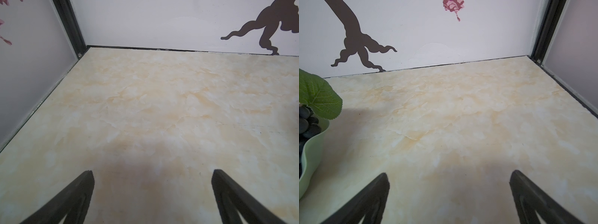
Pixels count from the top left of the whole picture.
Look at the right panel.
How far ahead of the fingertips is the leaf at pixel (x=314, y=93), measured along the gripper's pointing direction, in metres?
Roughly 0.097 metres.
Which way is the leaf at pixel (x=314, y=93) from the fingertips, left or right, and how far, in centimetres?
From here, 17.9 centimetres to the left.
